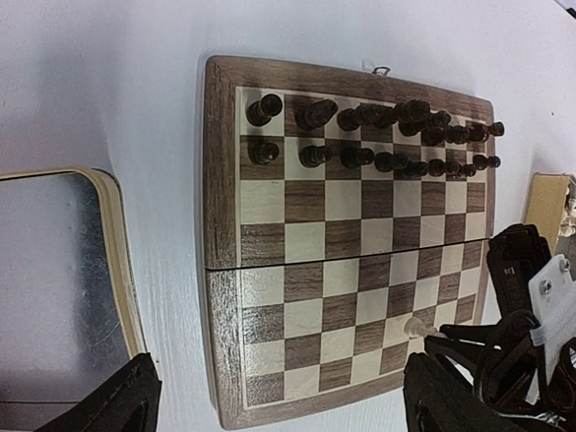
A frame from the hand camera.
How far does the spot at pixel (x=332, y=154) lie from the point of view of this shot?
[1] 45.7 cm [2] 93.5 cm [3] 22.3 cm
3

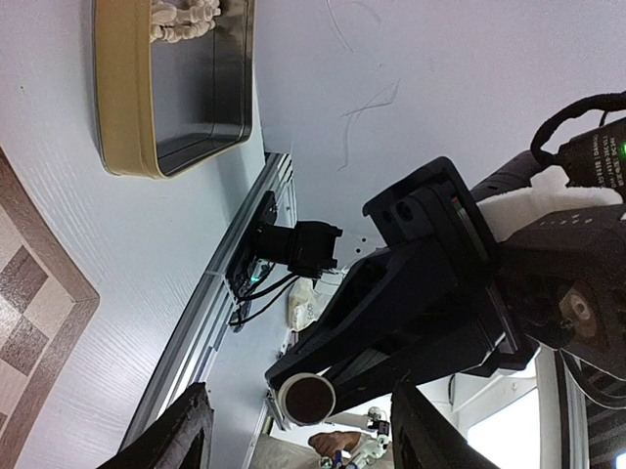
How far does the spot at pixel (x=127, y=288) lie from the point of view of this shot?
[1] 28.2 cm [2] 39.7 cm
1

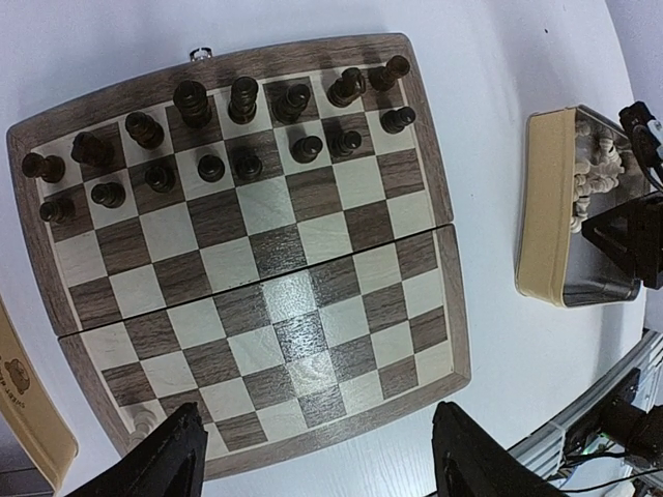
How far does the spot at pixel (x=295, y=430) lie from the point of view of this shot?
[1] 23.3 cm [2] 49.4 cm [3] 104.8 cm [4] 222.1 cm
1

